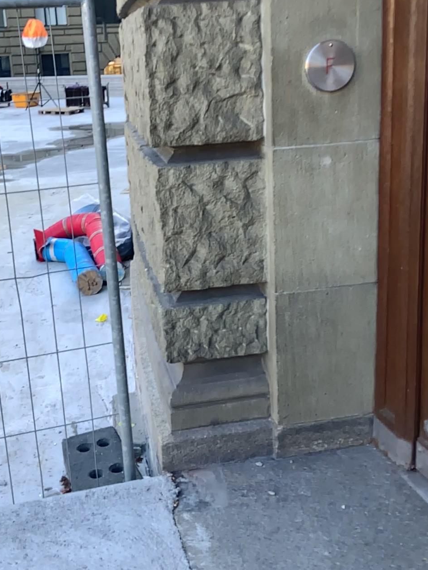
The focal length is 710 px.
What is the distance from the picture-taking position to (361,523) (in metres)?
2.30

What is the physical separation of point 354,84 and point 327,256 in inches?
23.3

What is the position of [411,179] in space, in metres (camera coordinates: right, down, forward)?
(0.63, -0.34, 2.29)

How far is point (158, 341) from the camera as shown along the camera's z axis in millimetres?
2807

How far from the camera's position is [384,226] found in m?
2.49

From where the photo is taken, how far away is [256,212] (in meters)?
2.43

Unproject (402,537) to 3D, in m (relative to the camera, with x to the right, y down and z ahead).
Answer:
(0.56, 0.75, 2.24)

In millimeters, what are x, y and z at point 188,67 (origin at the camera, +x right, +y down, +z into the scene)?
(-81, -703, 2258)

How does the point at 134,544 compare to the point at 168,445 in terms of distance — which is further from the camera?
the point at 168,445

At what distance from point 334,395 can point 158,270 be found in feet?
2.59

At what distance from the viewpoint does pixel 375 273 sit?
256 cm

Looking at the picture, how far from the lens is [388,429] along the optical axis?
2643 millimetres

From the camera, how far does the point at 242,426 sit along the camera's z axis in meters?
2.68

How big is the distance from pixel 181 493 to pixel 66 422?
114 cm

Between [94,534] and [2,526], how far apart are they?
0.31 m

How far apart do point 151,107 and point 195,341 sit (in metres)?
0.83

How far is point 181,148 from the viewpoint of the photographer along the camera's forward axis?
234cm

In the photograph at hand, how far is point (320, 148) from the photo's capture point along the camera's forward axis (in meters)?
2.37

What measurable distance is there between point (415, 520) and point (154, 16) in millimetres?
1778
